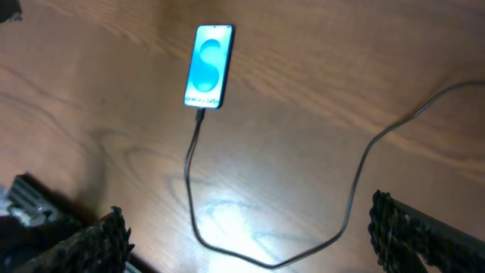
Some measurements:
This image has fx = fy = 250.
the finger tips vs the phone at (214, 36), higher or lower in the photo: lower
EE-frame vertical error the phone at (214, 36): 1.9 inches up
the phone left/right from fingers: 2.0 inches left
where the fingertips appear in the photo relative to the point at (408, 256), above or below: above
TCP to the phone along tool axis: 16.4 inches
